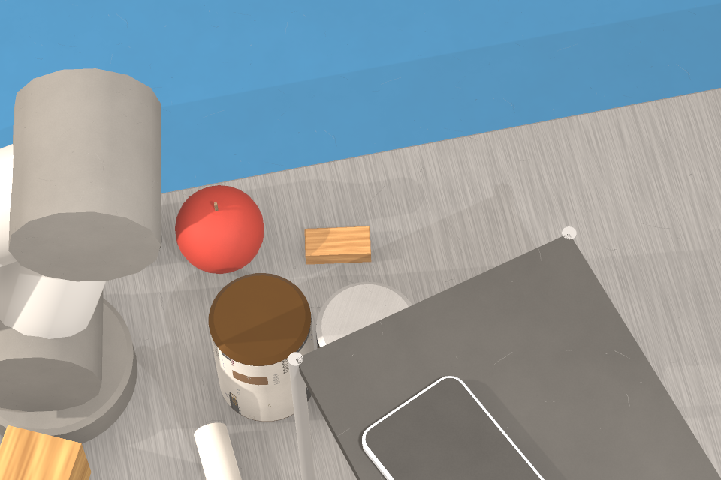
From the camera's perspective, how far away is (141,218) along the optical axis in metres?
1.385

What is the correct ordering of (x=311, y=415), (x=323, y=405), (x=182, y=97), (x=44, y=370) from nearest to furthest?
(x=323, y=405) → (x=44, y=370) → (x=311, y=415) → (x=182, y=97)

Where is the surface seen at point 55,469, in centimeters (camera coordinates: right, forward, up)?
(-22.0, 160.5, -16.5)

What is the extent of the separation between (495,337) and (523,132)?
44.9 centimetres

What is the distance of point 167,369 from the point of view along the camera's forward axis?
170.2cm

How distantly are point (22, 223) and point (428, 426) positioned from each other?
0.924 feet

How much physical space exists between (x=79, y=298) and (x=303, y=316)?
0.569 ft

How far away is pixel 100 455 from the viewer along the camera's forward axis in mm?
1670

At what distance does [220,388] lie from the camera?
5.535 ft

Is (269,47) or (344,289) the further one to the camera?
(269,47)

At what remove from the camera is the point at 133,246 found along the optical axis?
1407mm

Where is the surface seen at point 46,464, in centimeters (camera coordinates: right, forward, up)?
(-22.7, 160.7, -16.2)

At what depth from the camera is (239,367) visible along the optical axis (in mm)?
1596

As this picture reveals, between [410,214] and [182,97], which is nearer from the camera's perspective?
[410,214]

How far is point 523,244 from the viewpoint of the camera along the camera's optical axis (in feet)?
5.728

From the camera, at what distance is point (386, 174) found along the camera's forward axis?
5.832ft

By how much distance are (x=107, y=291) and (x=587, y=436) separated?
52.2 centimetres
